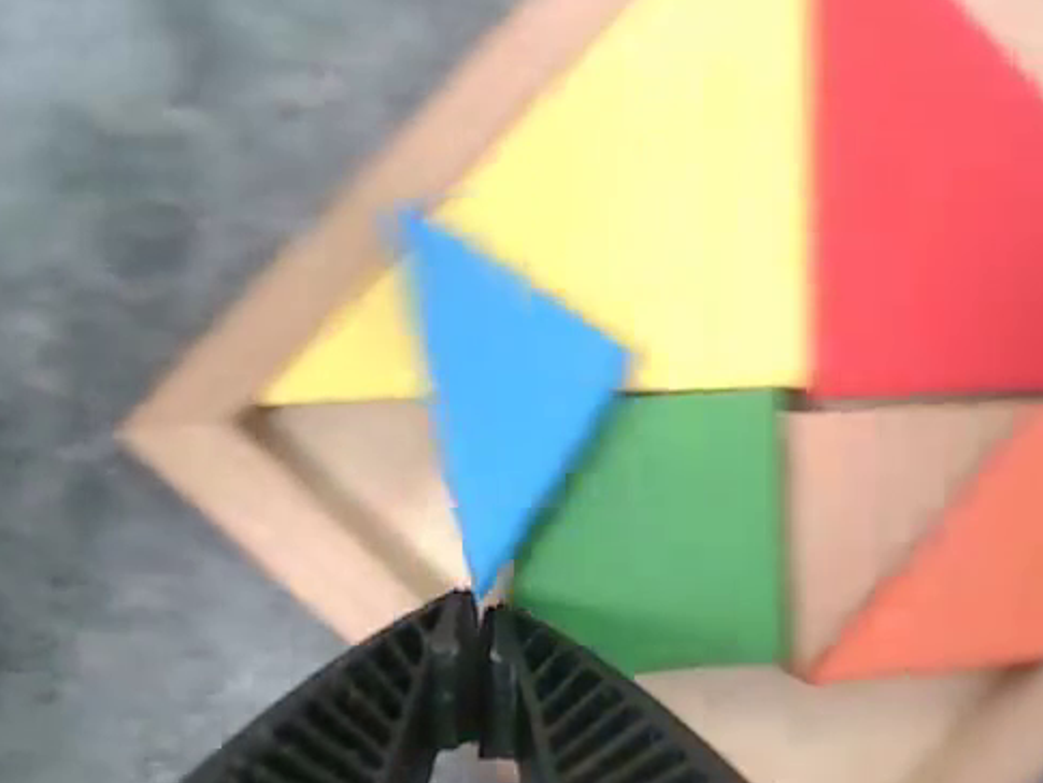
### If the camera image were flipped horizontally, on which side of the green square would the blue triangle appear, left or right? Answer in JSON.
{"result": "right"}

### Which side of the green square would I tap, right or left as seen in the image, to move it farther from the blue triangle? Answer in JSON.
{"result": "left"}

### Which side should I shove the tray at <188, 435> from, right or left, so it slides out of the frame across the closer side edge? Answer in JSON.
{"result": "right"}

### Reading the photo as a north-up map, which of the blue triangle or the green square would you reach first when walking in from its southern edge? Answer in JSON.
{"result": "the green square"}

